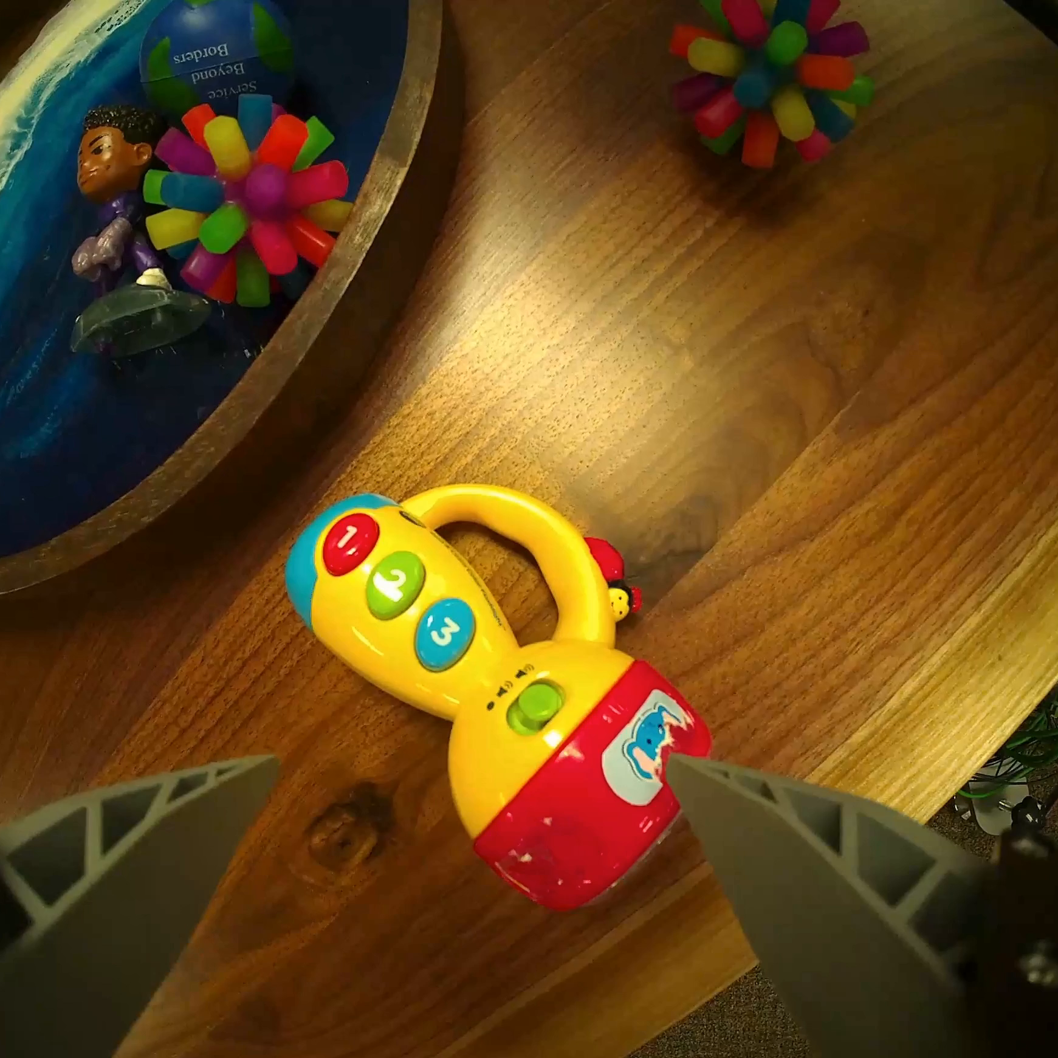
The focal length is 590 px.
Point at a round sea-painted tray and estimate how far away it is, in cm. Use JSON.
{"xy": [383, 209], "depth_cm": 18.7}
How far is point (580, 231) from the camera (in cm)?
21.9
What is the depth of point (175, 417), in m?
0.240
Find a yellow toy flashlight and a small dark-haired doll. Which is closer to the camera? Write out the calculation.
Yellow toy flashlight: pixel (452, 640), depth ≈ 17.3 cm
Small dark-haired doll: pixel (110, 194), depth ≈ 20.8 cm
Compare the depths: 17.3 < 20.8
Answer: yellow toy flashlight
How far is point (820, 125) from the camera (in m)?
0.165
